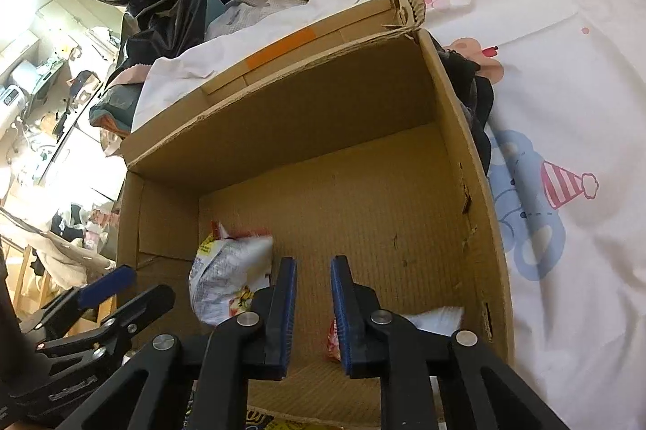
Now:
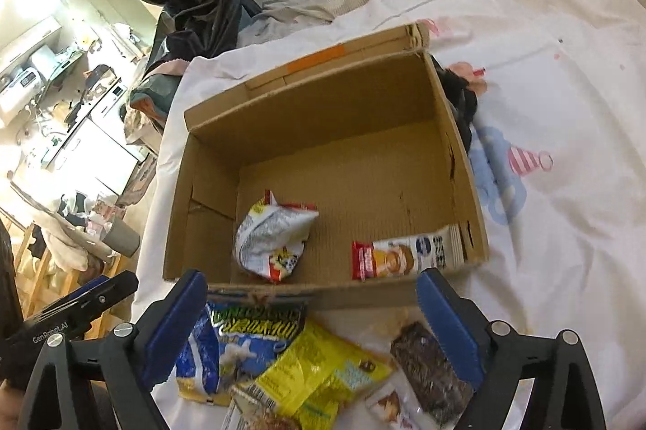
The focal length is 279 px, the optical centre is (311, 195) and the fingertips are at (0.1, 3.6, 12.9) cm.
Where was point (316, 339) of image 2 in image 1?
out of view
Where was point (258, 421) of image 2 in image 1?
out of view
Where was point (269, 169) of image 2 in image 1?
[233, 198]
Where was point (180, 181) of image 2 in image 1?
[121, 234]
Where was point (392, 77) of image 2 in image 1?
[380, 68]
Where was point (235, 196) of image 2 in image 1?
[196, 233]
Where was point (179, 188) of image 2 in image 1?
[121, 242]
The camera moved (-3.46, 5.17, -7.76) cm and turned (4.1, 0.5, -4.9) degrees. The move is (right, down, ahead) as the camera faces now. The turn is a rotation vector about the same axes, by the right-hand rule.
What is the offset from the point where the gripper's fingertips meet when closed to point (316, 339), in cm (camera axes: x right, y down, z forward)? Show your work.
Same point in image 1: out of view, so can't triangulate
Estimated depth ≈ 20.5 cm
Right of the camera ≈ 0.4 cm
Down from the camera ≈ 11.8 cm
From the fingertips = (right, down, depth) − fingertips = (0.4, 11.8, 20.5) − (0.1, 3.6, 12.9) = (0.3, 8.2, 7.6) cm
Would the fingertips close on that exact spot? no
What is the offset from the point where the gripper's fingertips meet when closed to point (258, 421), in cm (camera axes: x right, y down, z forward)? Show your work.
Same point in image 1: out of view, so can't triangulate
Estimated depth ≈ 18.4 cm
Right of the camera ≈ -4.7 cm
Down from the camera ≈ 20.2 cm
From the fingertips = (right, down, depth) − fingertips = (-4.7, 20.2, 18.4) − (0.1, 3.6, 12.9) = (-4.8, 16.6, 5.5) cm
Would the fingertips close on that exact spot? no
